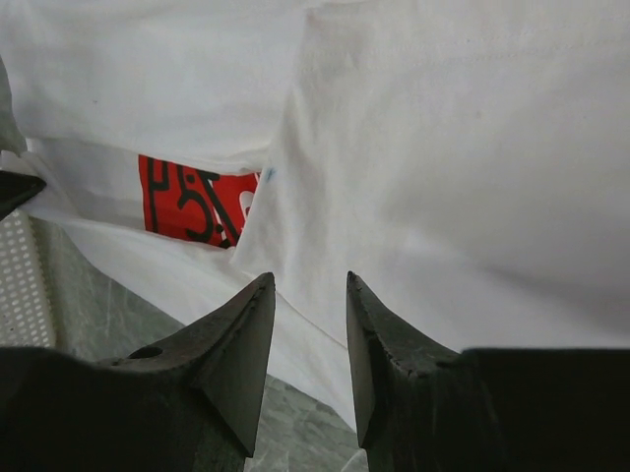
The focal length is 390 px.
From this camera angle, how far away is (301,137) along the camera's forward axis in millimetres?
208

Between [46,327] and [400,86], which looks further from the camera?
[46,327]

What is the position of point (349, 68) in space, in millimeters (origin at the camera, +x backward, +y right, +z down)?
(-181, 13, -78)

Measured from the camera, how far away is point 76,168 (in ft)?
1.220

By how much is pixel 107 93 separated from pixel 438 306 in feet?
0.963

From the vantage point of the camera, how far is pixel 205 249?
27.9cm

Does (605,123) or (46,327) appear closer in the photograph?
(605,123)

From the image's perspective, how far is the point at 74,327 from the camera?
0.507 m

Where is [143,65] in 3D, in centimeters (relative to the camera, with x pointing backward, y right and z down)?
(-26.8, -12.6, -11.8)

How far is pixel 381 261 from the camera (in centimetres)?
20.1

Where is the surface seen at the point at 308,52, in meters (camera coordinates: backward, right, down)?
(-0.191, -0.007, -0.090)

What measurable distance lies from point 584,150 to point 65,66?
1.278ft

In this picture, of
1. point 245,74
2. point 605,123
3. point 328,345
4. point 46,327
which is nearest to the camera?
point 605,123

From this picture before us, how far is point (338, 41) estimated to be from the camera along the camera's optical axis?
0.181 metres

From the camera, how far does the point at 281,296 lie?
250 mm

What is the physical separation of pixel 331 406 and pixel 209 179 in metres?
0.171

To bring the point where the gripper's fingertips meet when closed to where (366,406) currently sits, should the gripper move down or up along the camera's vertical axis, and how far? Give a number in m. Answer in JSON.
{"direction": "down", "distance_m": 0.018}

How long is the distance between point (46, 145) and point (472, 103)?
0.426 metres

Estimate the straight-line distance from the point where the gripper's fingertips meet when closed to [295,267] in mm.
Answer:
88

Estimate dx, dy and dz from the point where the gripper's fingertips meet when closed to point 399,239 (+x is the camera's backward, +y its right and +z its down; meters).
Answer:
(-0.042, 0.043, -0.016)

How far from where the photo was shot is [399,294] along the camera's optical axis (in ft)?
0.655

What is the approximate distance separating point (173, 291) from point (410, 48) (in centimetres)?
26.2

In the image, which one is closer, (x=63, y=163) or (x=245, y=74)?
(x=245, y=74)

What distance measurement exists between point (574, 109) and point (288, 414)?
258mm

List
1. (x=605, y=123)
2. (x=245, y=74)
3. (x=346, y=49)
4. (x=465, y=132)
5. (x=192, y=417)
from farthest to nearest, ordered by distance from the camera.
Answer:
(x=245, y=74) → (x=346, y=49) → (x=465, y=132) → (x=605, y=123) → (x=192, y=417)

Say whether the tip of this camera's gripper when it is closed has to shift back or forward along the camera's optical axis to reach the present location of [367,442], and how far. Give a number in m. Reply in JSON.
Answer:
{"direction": "back", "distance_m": 0.064}

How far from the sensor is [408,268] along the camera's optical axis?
7.59 inches
